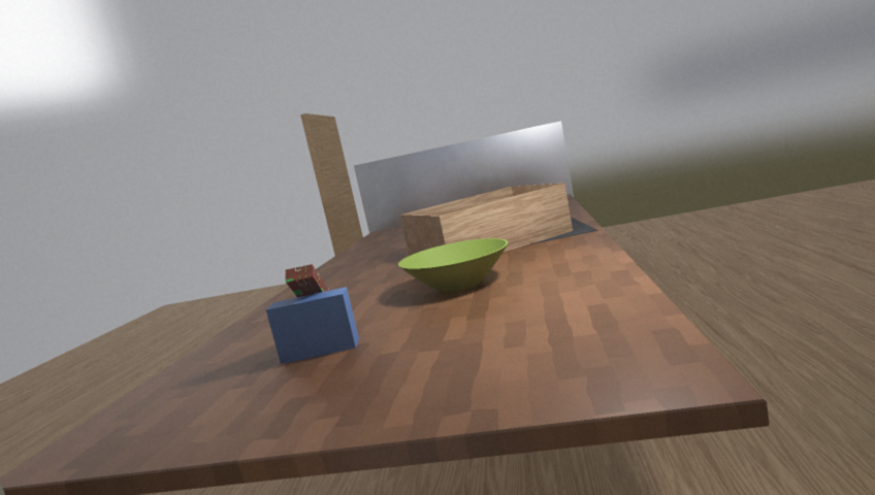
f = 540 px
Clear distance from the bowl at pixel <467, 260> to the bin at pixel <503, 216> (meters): 0.05
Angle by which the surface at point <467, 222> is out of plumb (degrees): 0
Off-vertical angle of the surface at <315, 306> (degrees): 0
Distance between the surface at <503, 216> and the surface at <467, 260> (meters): 0.36
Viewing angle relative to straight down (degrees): 80
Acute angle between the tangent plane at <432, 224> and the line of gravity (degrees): 0
